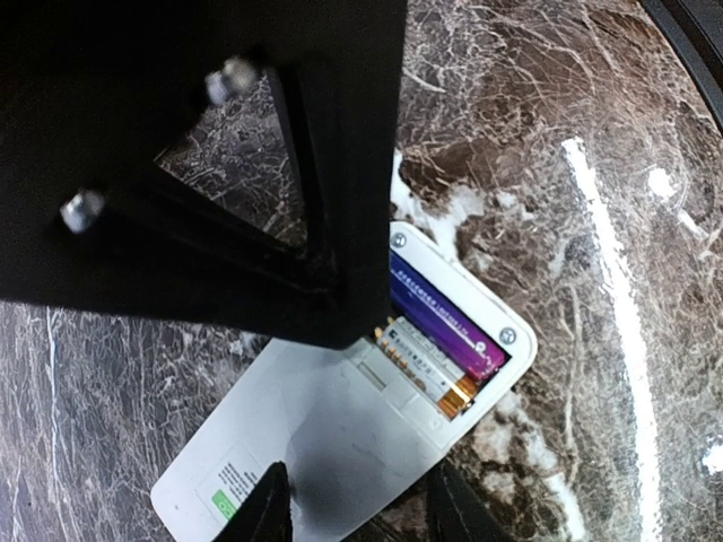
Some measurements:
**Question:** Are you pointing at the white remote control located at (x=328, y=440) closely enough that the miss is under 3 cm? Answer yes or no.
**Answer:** Yes

